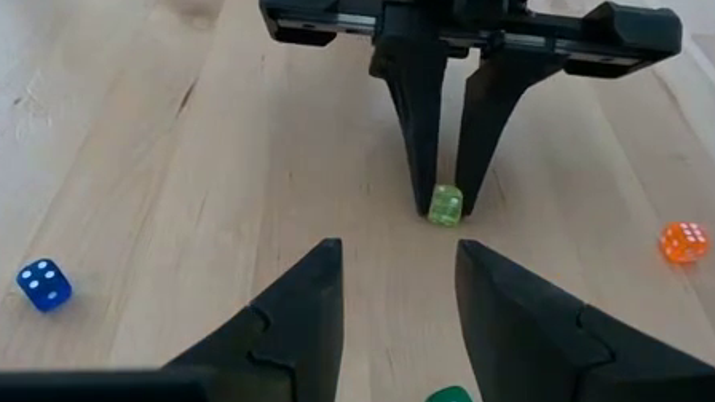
[request] Estimate, in the real 3D scene, the distance from pixel (217, 244) to pixel (72, 189).
[reply] 7.7 cm.
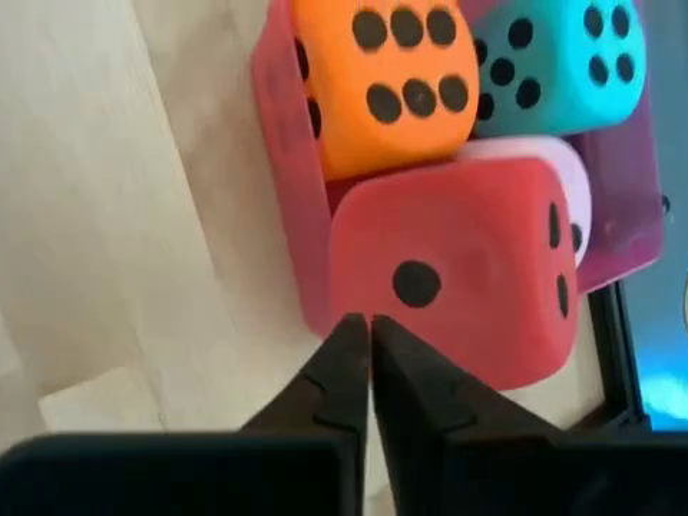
[request] Estimate, in the real 3D scene, the distance from pixel (303, 374) to pixel (88, 145).
[reply] 18.9 cm.
